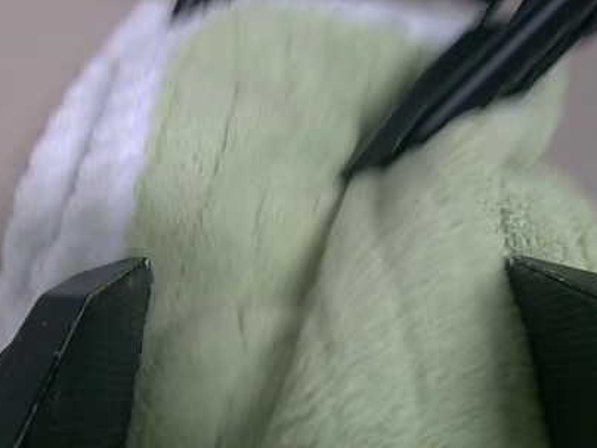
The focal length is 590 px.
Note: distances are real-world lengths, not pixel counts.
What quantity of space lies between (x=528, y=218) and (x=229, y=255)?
56 mm

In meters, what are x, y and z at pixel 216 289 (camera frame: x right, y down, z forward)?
(-0.014, 0.011, 0.099)

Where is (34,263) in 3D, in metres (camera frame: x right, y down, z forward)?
(-0.053, 0.008, 0.115)

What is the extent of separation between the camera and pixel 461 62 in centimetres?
13.0

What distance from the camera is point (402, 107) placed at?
0.131 metres

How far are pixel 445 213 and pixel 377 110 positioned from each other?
0.050 meters

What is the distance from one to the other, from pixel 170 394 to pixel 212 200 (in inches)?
1.53

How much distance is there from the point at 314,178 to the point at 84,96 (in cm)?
6.0

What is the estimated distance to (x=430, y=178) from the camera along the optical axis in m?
0.110

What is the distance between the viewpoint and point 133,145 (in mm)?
116

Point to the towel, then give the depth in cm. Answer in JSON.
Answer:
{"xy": [302, 358], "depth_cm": 8.0}

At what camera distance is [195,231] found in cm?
10.5

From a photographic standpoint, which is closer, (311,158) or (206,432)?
(206,432)

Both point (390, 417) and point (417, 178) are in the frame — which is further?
point (417, 178)

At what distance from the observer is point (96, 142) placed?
0.395 feet

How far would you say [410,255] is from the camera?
94 mm

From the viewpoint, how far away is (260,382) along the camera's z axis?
8.6 cm

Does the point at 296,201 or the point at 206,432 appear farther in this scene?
the point at 296,201
